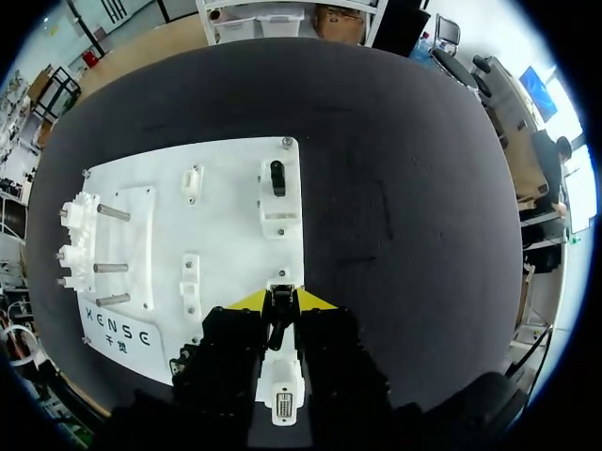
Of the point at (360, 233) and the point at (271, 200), the point at (271, 200) is higher.
